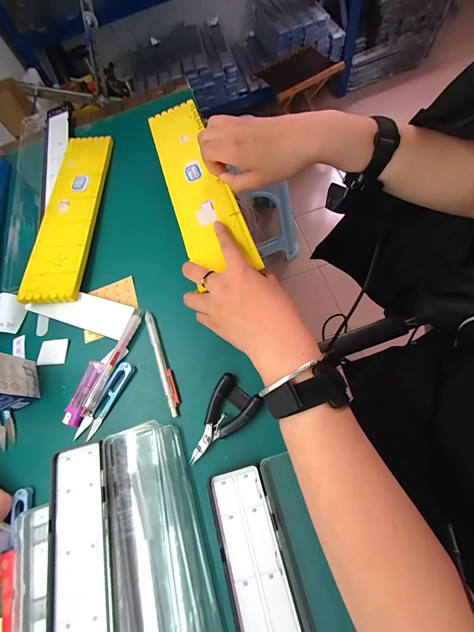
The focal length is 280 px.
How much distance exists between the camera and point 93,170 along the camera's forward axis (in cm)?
48.8

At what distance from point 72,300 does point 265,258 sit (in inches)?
37.40

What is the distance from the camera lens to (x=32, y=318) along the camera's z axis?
1.328ft

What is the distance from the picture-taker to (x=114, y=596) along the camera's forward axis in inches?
9.65

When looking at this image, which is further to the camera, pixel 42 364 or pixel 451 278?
pixel 451 278

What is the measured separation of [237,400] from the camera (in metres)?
0.310

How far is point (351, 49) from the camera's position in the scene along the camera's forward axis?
1.592m

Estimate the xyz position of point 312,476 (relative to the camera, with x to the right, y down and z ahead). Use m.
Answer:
(0.055, 0.117, 0.202)

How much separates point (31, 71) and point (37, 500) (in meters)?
1.568

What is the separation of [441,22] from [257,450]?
249.4 centimetres

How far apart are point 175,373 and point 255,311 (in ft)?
0.465

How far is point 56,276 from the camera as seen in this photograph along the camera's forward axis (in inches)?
15.69

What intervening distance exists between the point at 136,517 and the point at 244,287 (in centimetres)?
25.4

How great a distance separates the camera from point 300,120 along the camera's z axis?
30.3cm

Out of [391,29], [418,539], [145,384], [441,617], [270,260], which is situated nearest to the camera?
[441,617]

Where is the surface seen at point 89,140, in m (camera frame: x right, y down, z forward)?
(-0.280, -0.333, 0.524)

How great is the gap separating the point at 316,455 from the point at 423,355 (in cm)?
26.7

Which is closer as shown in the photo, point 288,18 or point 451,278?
point 451,278

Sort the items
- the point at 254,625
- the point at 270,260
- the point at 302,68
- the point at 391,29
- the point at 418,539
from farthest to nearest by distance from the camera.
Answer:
the point at 391,29 > the point at 302,68 > the point at 270,260 > the point at 254,625 > the point at 418,539

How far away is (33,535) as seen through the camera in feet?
0.954

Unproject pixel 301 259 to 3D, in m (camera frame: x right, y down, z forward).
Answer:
(0.300, -0.264, 1.281)

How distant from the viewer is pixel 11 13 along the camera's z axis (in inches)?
42.33

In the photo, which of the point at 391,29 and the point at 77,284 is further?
the point at 391,29
